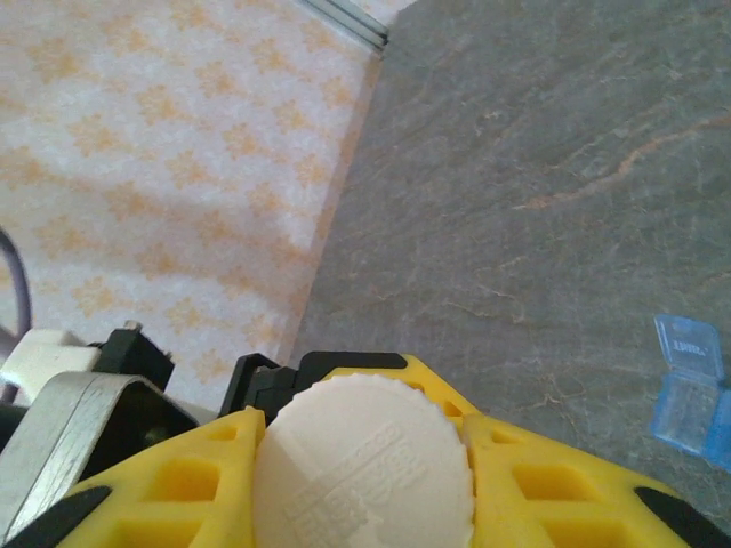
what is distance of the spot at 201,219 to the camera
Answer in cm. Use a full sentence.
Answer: In camera coordinates, the spot at 201,219 has a depth of 68.5 cm.
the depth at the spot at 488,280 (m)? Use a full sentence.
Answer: In this image, the depth of the spot at 488,280 is roughly 0.407 m.
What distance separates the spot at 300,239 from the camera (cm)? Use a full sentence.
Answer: In camera coordinates, the spot at 300,239 has a depth of 77.2 cm.
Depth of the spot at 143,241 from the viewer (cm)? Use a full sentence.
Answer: The estimated depth of the spot at 143,241 from the camera is 64.8 cm.
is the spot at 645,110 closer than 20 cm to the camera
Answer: no
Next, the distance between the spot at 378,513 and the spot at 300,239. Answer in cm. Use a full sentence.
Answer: In the real scene, the spot at 378,513 and the spot at 300,239 are separated by 71.4 cm, point to point.
